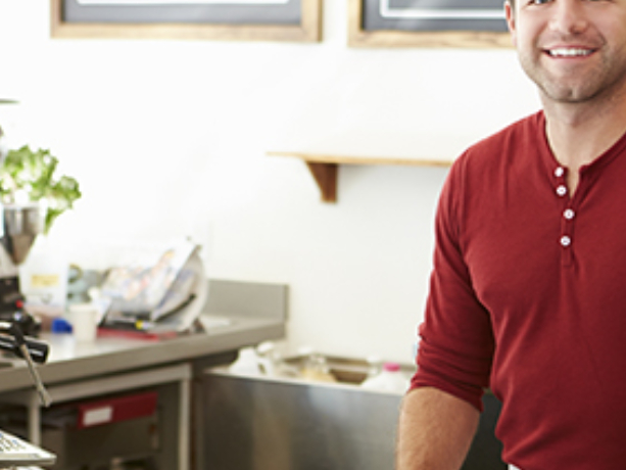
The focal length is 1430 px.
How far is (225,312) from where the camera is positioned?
4039 mm

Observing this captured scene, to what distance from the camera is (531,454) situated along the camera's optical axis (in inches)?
73.3

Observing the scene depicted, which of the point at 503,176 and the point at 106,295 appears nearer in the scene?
the point at 503,176

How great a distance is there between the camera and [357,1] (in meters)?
3.72

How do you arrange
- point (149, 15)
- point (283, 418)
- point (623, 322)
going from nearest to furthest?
point (623, 322)
point (283, 418)
point (149, 15)

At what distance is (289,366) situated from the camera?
12.1 feet

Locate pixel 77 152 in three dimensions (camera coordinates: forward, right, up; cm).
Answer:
(426, -70, 24)

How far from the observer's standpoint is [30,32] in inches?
170

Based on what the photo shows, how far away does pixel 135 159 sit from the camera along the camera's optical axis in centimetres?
416

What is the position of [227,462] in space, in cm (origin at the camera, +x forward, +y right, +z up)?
(352, -21, -56)

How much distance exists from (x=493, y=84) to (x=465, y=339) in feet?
5.61

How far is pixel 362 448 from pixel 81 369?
0.67m

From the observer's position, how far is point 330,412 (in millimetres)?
3330

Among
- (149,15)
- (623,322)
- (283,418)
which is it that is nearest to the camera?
(623,322)

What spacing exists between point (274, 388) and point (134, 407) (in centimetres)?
36

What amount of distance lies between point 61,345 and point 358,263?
0.83m

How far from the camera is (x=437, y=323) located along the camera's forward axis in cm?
200

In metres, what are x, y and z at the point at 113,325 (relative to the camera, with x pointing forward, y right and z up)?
(3.66, -0.51, -0.23)

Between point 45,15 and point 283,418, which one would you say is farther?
point 45,15

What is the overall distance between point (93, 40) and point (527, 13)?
8.45ft

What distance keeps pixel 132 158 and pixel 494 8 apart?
121 centimetres

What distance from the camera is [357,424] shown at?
3291 millimetres
